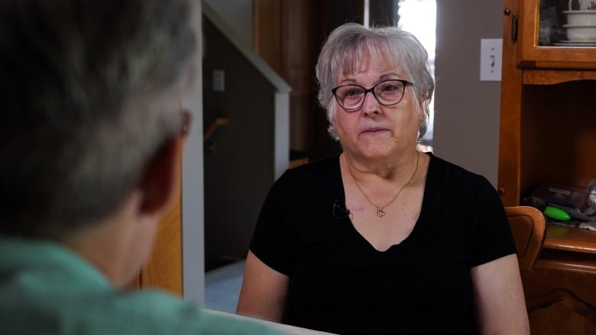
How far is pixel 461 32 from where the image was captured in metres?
2.85

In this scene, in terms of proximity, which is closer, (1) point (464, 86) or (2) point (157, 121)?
(2) point (157, 121)

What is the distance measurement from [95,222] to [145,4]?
5.7 inches

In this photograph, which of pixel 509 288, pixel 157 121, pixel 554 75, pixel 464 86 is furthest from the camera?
pixel 464 86

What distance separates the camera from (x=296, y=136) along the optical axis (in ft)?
16.6

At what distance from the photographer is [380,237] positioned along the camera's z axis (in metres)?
1.63

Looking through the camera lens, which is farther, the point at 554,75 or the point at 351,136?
the point at 554,75

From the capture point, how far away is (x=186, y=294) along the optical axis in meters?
2.08

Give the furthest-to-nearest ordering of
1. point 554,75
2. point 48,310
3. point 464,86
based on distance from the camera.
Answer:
1. point 464,86
2. point 554,75
3. point 48,310

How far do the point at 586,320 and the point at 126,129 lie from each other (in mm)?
1865

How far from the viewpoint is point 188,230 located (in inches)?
81.0

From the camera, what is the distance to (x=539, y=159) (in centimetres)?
239

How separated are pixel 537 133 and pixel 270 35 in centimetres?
288

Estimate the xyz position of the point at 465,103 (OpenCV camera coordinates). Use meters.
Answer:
(0.63, -0.24, 2.88)

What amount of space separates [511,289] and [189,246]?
87 centimetres

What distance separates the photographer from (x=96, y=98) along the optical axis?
0.47 metres

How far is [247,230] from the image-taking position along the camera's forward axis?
4.59 m

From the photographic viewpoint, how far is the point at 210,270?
4.41m

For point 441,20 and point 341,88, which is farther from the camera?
point 441,20

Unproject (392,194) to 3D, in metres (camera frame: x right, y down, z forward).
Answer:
(0.21, 0.06, 1.70)

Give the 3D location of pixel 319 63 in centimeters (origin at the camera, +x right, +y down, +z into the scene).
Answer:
(5, -25, 179)

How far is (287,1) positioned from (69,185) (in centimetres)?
457

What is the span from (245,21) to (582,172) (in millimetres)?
2996
